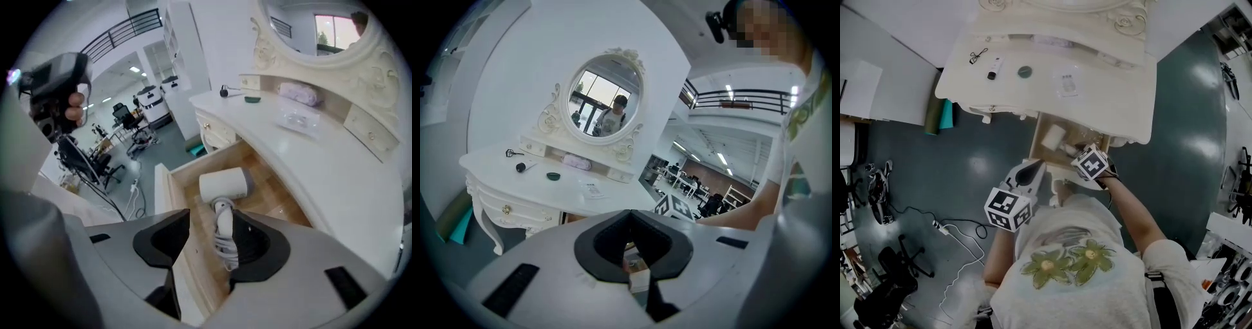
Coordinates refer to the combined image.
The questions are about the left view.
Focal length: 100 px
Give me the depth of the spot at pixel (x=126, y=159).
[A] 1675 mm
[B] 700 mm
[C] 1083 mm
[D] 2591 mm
A
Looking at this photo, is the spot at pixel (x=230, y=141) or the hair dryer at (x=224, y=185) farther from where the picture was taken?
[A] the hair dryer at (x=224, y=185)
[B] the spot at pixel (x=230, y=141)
B
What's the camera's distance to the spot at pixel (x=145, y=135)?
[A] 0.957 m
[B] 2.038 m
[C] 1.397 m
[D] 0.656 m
B
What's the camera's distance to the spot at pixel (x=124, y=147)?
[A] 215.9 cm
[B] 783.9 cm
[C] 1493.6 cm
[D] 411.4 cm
A
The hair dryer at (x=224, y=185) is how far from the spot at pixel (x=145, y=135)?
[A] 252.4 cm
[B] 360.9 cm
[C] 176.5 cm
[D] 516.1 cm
A
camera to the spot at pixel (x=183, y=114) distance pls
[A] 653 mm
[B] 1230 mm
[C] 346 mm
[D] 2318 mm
B
